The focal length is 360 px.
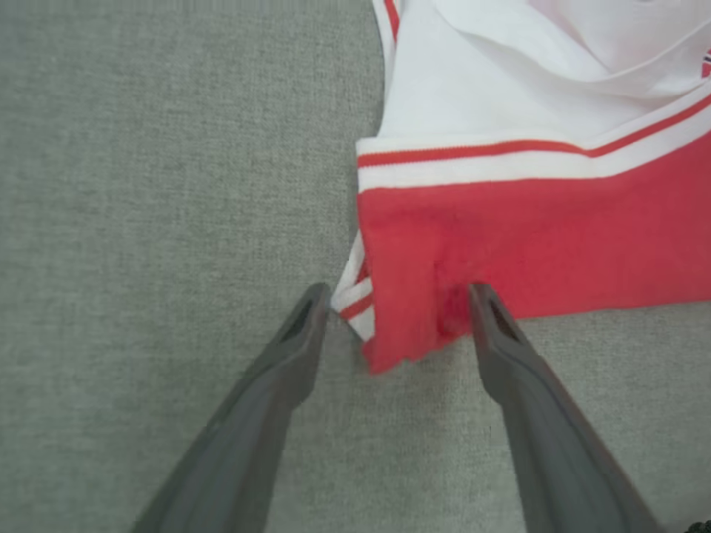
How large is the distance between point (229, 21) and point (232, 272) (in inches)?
3.24

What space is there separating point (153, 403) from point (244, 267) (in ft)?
0.131

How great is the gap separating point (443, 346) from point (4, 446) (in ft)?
0.363

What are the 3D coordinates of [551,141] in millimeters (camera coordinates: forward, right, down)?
(111, 64, -41)

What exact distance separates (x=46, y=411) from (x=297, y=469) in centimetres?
6.2

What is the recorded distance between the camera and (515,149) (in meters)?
0.106

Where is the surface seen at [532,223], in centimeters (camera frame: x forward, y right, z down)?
(10.8, 5.5, -1.3)

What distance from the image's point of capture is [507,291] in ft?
0.361

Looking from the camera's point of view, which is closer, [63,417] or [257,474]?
[257,474]

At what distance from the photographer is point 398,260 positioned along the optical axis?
100 millimetres

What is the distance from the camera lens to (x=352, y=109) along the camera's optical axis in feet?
0.374

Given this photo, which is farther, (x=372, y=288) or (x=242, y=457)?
(x=372, y=288)

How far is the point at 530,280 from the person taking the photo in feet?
0.366

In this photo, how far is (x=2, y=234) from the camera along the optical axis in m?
0.093

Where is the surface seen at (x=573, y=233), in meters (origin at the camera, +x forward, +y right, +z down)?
(0.114, 0.073, -0.011)

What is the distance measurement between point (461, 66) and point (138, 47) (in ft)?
0.331

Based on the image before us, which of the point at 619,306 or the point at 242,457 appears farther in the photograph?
the point at 619,306

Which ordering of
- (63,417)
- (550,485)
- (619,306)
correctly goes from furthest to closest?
1. (619,306)
2. (63,417)
3. (550,485)

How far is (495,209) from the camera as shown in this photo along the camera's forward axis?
0.102 m

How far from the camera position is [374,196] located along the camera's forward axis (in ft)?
0.325

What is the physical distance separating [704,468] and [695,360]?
0.046 meters

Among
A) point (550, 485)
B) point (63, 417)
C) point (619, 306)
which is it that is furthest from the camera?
point (619, 306)

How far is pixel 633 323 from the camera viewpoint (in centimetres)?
12.3
